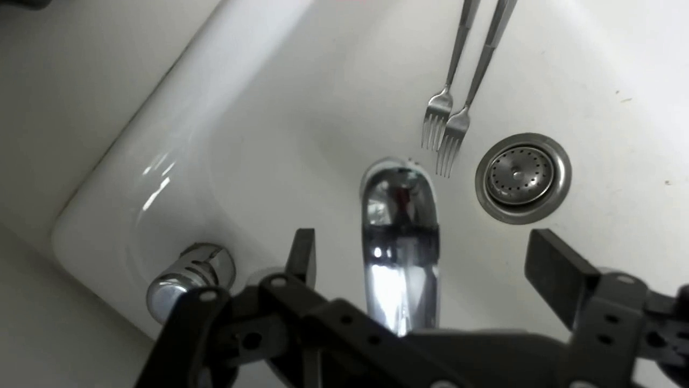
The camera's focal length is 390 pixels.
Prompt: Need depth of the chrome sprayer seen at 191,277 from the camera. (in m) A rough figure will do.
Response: Roughly 0.26 m.

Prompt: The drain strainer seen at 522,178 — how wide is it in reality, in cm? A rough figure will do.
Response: Close to 8 cm.

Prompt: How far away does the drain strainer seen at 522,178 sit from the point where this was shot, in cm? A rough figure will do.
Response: 49 cm or so.

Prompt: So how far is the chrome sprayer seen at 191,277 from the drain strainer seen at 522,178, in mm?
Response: I'd say 397 mm.

